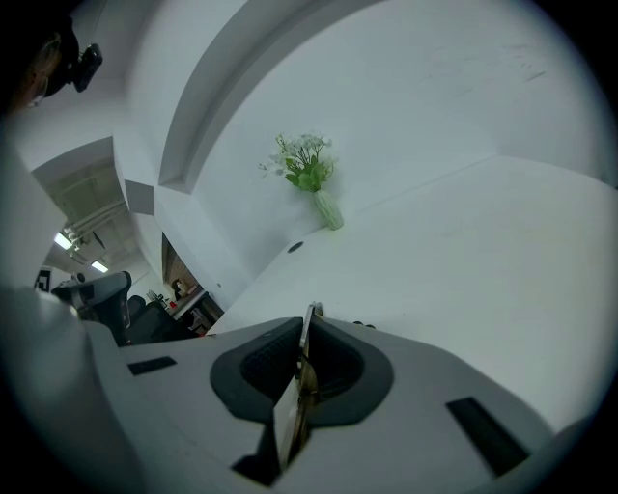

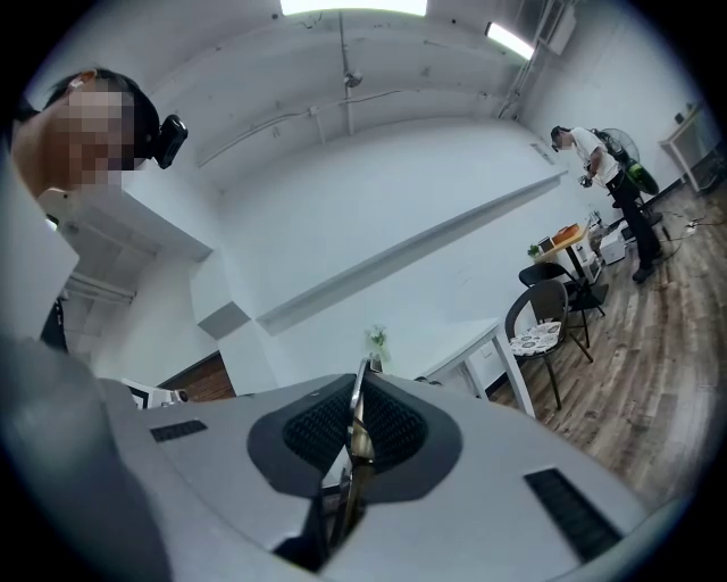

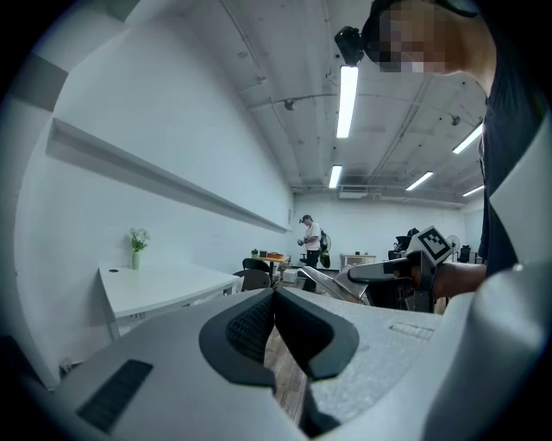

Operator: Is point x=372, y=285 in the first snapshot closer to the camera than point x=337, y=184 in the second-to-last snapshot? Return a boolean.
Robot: True
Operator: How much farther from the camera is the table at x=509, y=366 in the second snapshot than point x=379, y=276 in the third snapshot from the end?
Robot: 20 in
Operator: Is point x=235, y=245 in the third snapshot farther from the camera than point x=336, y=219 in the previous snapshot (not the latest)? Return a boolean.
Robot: True
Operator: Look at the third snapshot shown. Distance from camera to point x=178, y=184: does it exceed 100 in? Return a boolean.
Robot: False
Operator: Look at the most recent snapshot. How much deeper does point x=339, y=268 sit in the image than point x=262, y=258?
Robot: 76 in
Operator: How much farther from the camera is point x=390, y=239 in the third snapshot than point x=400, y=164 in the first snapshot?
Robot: 144 in
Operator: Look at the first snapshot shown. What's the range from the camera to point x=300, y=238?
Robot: 23 in
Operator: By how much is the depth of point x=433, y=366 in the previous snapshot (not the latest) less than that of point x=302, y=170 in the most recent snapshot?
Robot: 132 in
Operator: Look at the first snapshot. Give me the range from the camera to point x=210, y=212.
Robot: 31 in
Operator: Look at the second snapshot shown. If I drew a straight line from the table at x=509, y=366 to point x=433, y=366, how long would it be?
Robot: 18 in
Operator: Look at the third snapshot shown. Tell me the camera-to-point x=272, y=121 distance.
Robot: 86 in
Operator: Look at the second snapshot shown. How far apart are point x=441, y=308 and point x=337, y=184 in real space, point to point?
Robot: 59 in
